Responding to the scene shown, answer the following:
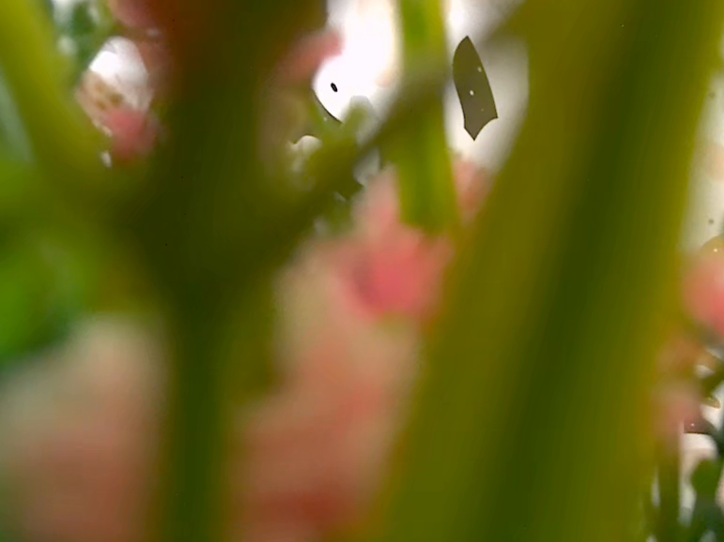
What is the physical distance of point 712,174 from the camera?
7.0cm

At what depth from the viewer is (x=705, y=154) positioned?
0.226 feet

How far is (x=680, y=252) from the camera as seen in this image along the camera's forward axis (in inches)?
2.66

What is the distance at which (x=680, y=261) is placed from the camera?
0.222 ft
